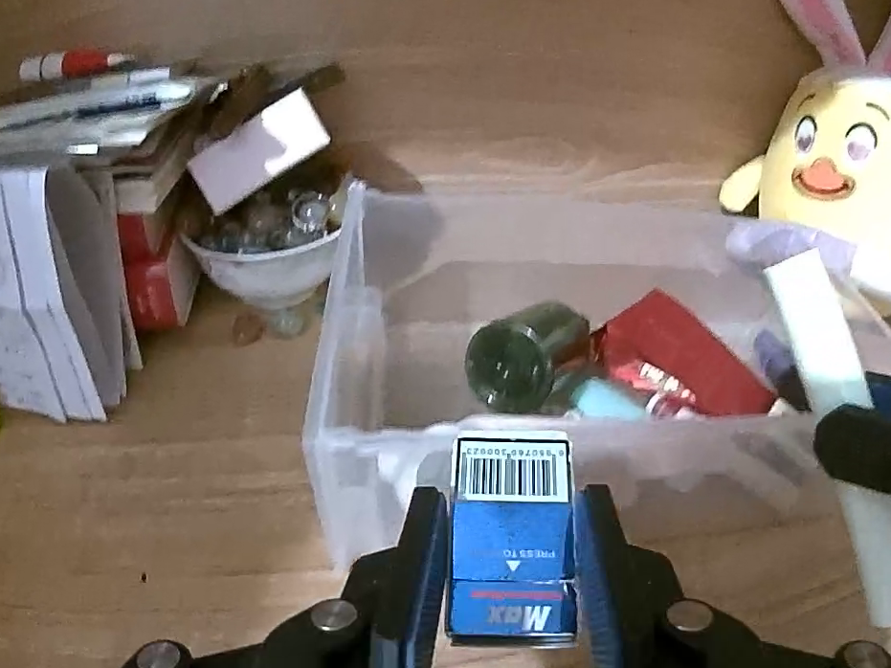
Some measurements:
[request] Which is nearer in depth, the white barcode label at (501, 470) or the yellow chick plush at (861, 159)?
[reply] The white barcode label
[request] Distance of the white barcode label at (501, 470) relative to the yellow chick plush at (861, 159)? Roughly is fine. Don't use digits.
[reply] Thirty-two centimetres
